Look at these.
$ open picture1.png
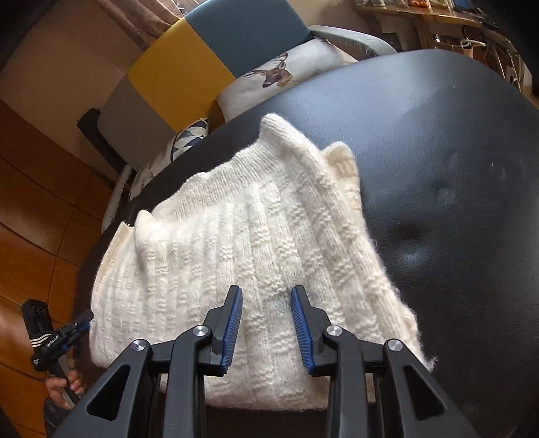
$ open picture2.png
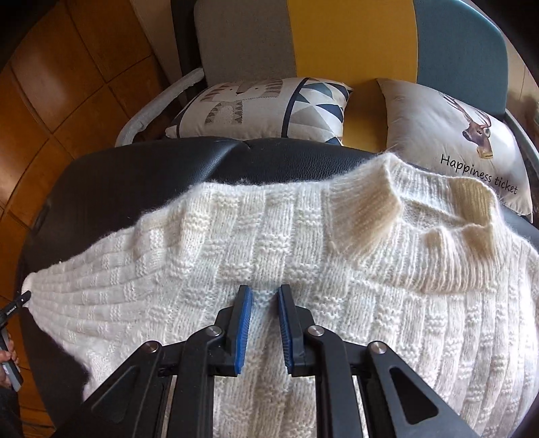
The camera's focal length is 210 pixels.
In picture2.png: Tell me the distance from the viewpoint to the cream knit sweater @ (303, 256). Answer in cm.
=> I'd estimate 12 cm.
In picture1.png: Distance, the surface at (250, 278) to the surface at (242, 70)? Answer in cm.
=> I'd say 86 cm.
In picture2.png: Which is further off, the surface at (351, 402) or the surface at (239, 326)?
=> I'd go with the surface at (239, 326).
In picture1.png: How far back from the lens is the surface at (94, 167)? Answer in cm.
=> Approximately 114 cm.
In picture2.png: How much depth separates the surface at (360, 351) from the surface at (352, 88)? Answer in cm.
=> My estimate is 41 cm.
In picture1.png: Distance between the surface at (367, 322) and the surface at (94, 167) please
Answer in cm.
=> Best guess: 182 cm.
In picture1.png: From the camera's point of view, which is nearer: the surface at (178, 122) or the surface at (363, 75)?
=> That's the surface at (363, 75).
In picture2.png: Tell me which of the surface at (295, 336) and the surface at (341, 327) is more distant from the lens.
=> The more distant is the surface at (341, 327).
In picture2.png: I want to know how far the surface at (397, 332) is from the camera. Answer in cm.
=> The surface at (397, 332) sits about 9 cm away.
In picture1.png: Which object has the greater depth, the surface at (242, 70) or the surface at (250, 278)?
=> The more distant is the surface at (242, 70).
